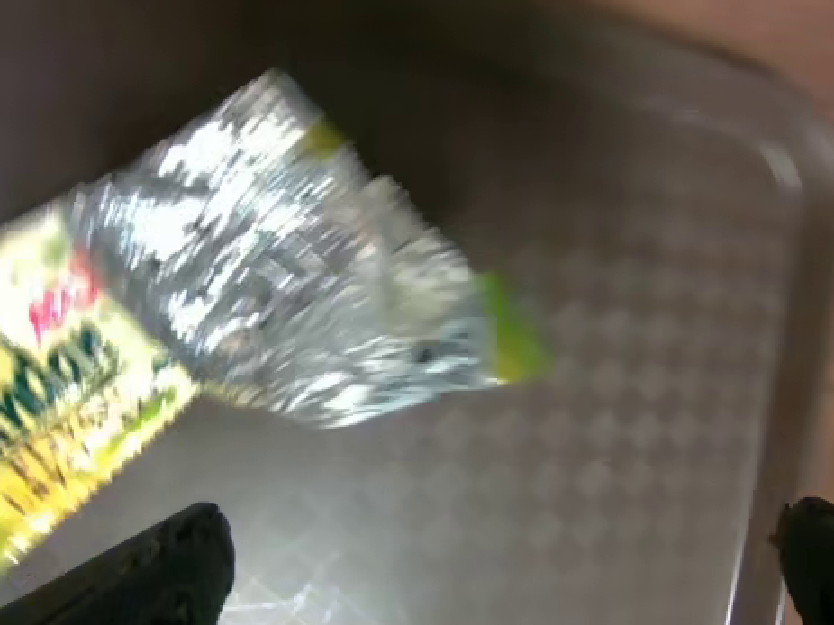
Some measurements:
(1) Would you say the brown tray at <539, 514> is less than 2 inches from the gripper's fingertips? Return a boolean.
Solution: False
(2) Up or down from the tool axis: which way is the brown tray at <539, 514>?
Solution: Down.
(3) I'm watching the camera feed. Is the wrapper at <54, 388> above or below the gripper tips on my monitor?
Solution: Above.
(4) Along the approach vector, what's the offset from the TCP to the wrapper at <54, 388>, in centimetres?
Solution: Approximately 4 centimetres.
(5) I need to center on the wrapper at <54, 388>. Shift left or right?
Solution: Left.
